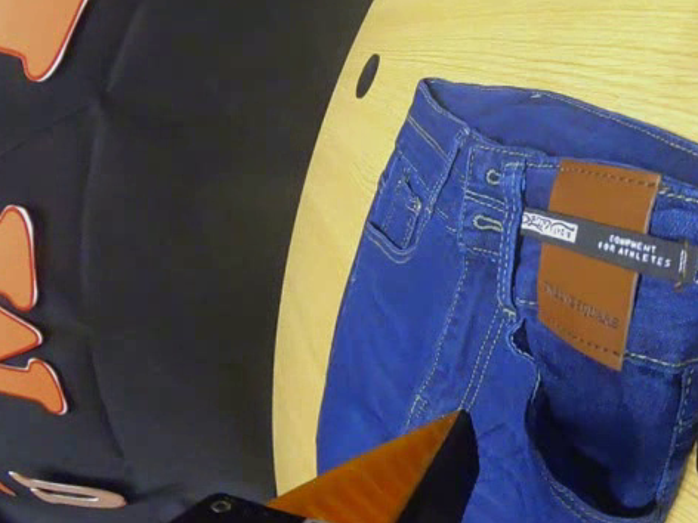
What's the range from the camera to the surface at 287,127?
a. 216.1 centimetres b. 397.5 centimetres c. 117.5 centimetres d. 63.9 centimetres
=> d
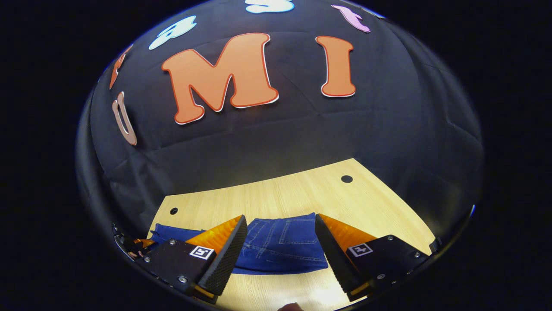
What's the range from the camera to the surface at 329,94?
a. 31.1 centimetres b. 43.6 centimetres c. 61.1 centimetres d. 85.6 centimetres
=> b
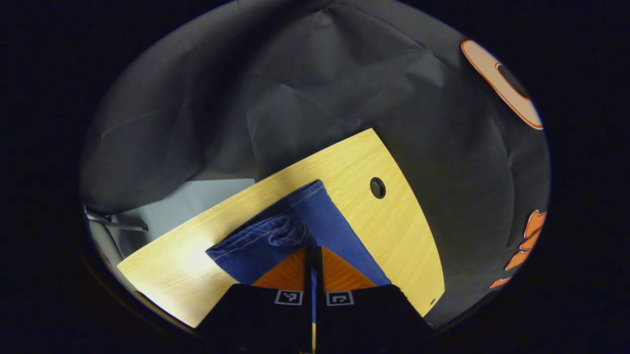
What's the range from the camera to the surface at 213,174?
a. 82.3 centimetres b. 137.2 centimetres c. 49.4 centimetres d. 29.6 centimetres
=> a
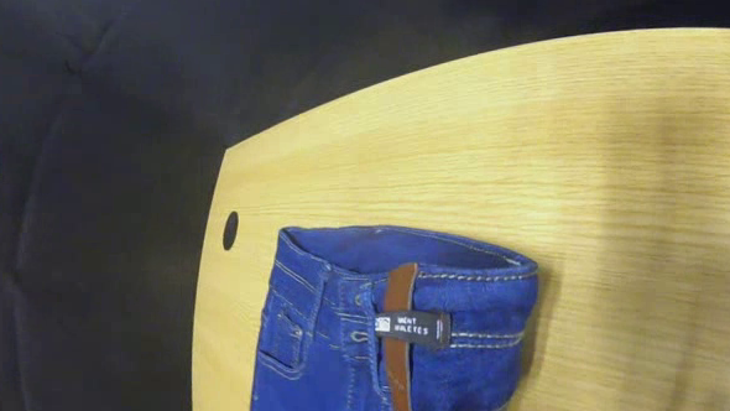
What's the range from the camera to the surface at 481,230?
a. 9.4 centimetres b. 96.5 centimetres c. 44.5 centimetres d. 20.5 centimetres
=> d
